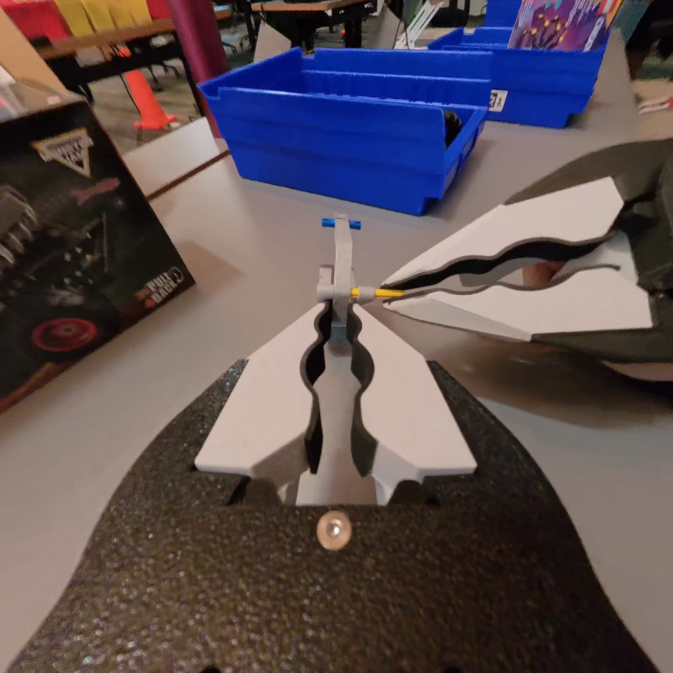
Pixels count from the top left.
Prompt: Does the point at (x=616, y=116) sit beyond the 90 centimeters mark from the camera? (yes/no)
Response: No

Prompt: Report the depth value at the point at (x=366, y=57).
Response: 39 centimeters

Prompt: In this photo, does the point at (x=324, y=185) lie less than 80 centimeters from the point the shot was taken from? (yes/no)
Response: Yes

Prompt: Tell me the distance from the viewpoint to the point at (x=615, y=410).
Response: 18 centimeters

Prompt: how far between the point at (x=51, y=238) and the point at (x=615, y=410)
Response: 37 centimeters

